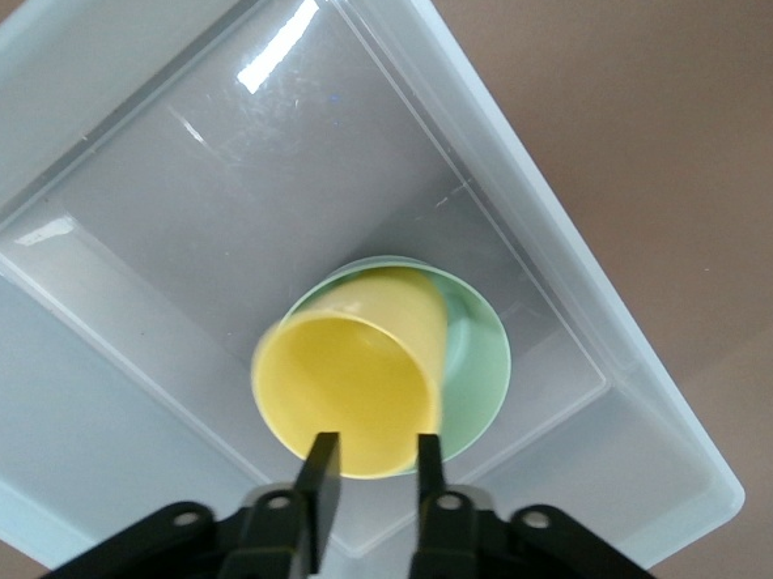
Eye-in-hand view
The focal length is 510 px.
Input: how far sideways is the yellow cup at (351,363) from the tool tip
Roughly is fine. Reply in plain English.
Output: The side offset from the fingertips to the yellow cup at (351,363) works out to 2 cm left.
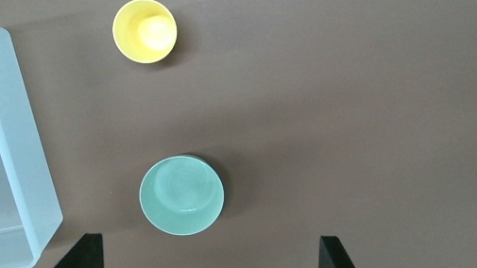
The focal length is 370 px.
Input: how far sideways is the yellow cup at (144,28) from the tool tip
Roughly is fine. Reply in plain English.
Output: The side offset from the fingertips to the yellow cup at (144,28) works out to 12 cm left.
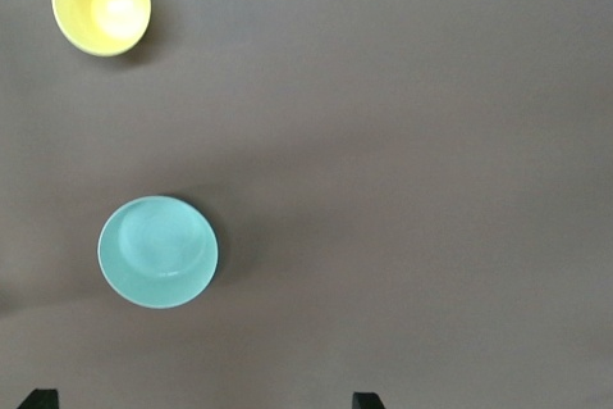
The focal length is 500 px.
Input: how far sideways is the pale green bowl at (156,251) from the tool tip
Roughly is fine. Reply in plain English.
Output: The side offset from the fingertips to the pale green bowl at (156,251) works out to 8 cm left.
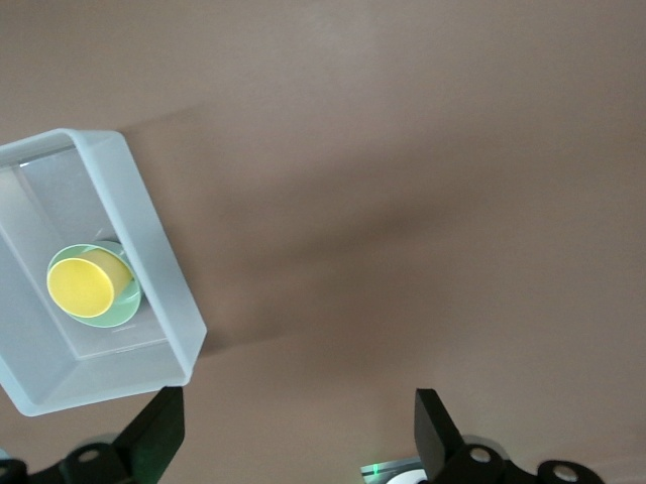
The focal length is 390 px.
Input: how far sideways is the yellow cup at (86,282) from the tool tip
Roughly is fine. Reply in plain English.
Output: The side offset from the fingertips to the yellow cup at (86,282) works out to 27 cm left.
